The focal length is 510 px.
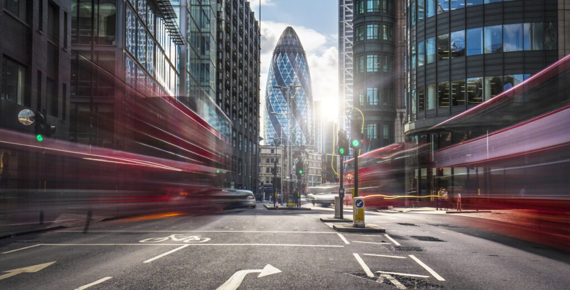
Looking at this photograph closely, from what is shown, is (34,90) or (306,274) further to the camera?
(34,90)

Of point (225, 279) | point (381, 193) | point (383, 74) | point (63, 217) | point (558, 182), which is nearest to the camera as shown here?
point (225, 279)

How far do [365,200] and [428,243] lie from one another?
23.2 m

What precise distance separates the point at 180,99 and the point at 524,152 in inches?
499

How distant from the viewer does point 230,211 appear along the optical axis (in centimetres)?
3488

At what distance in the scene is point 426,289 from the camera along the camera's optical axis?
25.6ft

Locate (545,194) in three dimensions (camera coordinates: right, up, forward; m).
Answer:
(5.85, -1.11, 11.45)

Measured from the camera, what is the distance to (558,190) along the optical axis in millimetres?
10781

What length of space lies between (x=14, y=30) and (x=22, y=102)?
3607 millimetres

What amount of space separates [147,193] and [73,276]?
29.3ft

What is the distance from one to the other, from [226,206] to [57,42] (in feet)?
46.3

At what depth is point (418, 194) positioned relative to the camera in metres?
45.2

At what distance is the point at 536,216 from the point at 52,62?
27.0 meters

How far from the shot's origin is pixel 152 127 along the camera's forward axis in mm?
16828

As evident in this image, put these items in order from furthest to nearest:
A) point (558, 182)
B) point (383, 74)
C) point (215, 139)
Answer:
point (383, 74), point (215, 139), point (558, 182)

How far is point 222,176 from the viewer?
88.7 ft

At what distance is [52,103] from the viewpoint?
95.4 ft

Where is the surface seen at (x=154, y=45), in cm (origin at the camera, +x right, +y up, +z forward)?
(-1133, 865, 4419)

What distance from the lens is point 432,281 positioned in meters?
8.48

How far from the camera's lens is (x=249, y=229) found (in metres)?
18.4

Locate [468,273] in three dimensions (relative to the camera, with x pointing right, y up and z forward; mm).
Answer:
(3368, -2351, 9352)

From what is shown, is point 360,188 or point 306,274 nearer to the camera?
point 306,274

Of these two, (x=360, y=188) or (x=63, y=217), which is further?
(x=360, y=188)
